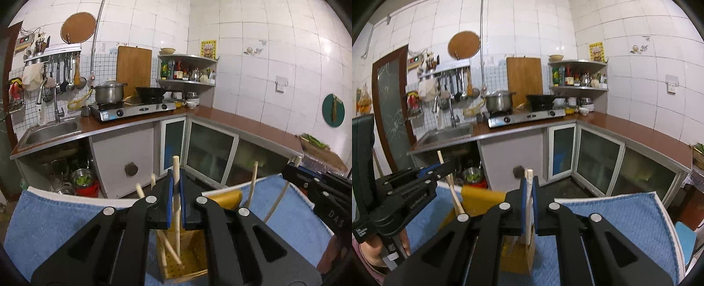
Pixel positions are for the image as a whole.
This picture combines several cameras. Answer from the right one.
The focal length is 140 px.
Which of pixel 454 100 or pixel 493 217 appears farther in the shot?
pixel 454 100

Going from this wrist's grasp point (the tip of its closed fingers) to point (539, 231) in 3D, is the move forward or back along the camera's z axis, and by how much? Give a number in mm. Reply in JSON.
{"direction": "back", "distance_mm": 64}

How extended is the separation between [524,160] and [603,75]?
1356 millimetres

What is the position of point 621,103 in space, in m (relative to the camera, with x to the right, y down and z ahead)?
(1.056, -0.469, 1.210)

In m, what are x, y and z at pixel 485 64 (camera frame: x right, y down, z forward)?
(-0.470, -0.869, 1.237)

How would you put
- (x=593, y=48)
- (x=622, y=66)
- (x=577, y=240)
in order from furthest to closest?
(x=593, y=48) → (x=622, y=66) → (x=577, y=240)

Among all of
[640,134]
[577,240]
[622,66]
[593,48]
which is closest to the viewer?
[577,240]

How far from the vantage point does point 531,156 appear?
1.261 meters

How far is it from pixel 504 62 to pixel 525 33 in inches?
19.42

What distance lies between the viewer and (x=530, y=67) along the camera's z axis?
4.661 feet

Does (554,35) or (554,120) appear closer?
(554,120)

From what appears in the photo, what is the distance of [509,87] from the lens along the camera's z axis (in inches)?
55.96

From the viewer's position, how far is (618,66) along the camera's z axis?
107.3cm

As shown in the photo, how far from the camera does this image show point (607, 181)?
3.306 feet

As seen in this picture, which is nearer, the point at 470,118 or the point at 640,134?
the point at 640,134

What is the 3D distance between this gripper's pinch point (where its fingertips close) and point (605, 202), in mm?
339

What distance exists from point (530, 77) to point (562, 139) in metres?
0.828

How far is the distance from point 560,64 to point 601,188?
1437 mm

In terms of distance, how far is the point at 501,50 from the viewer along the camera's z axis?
124.2 cm

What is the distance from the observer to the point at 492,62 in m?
1.262

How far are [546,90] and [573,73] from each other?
0.409 m

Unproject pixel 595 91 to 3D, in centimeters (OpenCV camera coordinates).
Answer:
(87.7, -68.9, 151.1)

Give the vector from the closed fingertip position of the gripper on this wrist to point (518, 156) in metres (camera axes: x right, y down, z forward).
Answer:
(-0.090, 0.068, 1.069)

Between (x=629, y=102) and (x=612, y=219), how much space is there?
1.377 meters

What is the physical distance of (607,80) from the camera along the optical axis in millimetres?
1293

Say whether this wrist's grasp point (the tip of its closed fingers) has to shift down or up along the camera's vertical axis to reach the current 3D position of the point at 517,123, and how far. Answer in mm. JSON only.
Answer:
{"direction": "up", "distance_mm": 215}

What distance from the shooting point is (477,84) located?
4.188 feet
